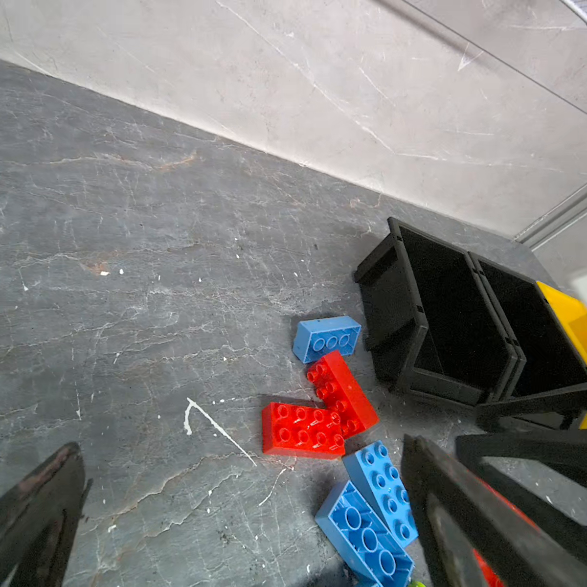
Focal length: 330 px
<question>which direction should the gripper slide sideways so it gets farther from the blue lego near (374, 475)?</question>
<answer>left</answer>
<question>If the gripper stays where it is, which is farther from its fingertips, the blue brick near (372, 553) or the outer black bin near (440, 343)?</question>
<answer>outer black bin</answer>
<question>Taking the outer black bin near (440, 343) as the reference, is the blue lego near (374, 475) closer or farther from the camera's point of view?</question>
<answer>closer</answer>
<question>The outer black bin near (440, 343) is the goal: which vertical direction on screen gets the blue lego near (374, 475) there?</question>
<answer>up</answer>
